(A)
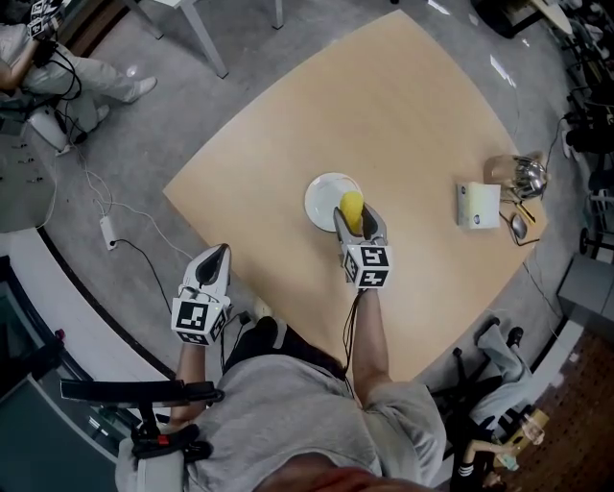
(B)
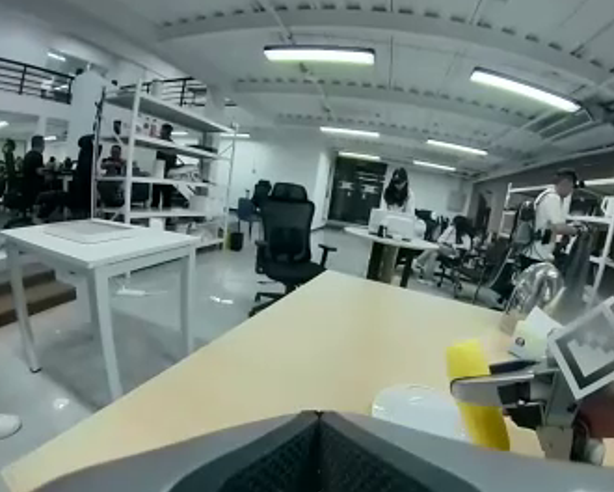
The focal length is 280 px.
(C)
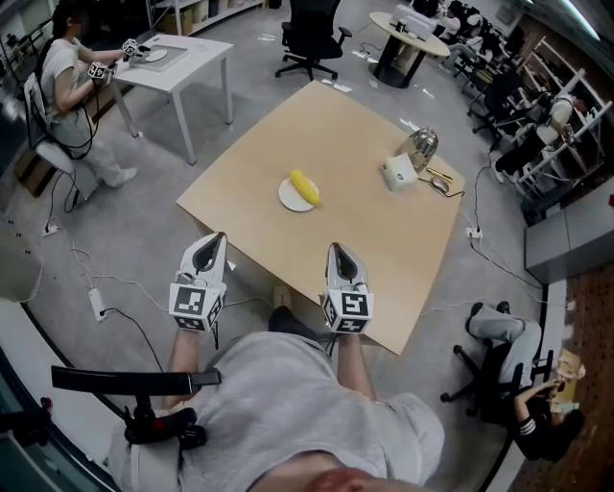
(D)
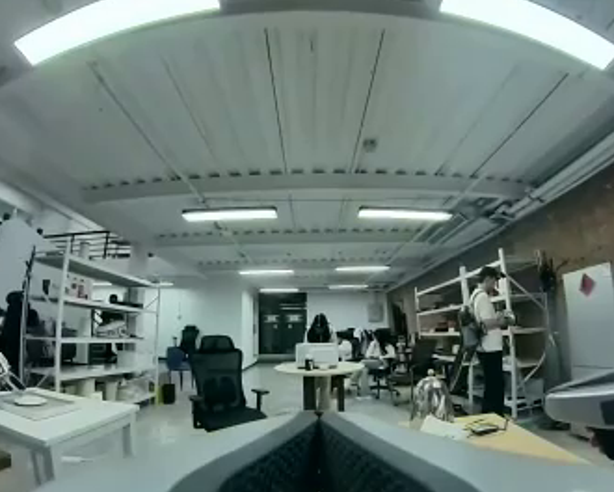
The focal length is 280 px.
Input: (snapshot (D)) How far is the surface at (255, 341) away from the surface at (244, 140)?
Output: 4.11 meters
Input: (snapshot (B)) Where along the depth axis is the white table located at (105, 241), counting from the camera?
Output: 0.97 meters
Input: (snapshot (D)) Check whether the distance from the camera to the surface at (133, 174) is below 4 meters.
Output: yes
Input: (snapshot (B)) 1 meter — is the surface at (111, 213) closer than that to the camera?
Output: no
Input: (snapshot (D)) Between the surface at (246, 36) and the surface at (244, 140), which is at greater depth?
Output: the surface at (244, 140)
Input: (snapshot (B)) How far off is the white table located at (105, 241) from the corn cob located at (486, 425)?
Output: 1.25 meters
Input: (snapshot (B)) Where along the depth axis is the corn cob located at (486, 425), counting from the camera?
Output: 0.25 meters
